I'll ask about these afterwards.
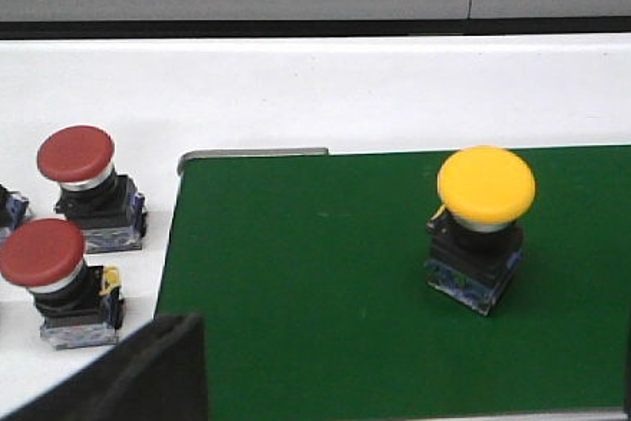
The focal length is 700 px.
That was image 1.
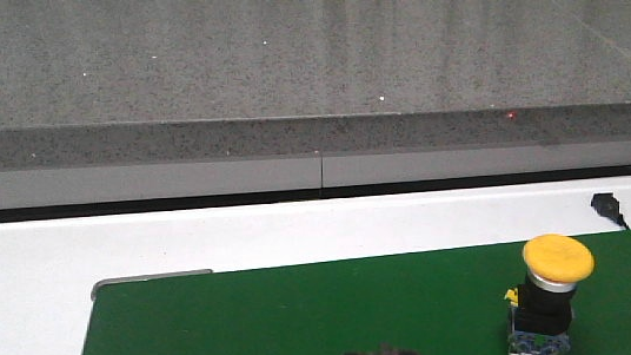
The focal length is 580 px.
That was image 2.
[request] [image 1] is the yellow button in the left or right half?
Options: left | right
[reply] right
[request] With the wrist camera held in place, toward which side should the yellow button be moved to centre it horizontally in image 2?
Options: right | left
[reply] left
